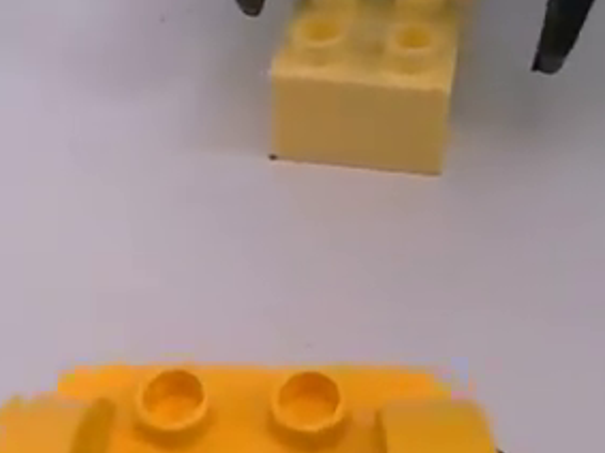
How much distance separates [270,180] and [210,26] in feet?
0.179

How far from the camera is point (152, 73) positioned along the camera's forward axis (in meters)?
0.184

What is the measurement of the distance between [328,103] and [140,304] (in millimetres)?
49

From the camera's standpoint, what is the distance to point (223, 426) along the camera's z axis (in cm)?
9.6

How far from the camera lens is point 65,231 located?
0.496 feet

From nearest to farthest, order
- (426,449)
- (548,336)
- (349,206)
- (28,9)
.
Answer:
(426,449) → (548,336) → (349,206) → (28,9)

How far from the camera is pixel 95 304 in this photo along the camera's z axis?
13.9 centimetres

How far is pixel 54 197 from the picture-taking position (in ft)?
0.517

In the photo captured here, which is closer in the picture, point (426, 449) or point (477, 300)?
point (426, 449)

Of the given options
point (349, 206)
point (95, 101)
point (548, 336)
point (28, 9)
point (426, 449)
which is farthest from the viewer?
point (28, 9)

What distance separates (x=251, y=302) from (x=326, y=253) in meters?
0.017

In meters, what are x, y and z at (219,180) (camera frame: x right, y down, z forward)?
(-0.016, -0.008, 0.160)

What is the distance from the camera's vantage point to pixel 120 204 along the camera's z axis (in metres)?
0.156

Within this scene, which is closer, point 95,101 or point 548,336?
point 548,336

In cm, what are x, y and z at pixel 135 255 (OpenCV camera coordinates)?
(-2.9, 0.5, 14.6)

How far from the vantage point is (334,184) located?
0.158 m

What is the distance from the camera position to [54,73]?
0.608 ft

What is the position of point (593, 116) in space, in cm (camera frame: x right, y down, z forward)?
(5.8, -2.2, 17.1)

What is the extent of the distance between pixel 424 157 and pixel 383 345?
0.041m

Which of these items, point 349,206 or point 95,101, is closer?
point 349,206

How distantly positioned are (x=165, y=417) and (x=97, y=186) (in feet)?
0.237

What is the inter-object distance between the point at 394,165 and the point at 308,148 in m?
0.016

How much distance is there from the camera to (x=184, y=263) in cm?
14.5
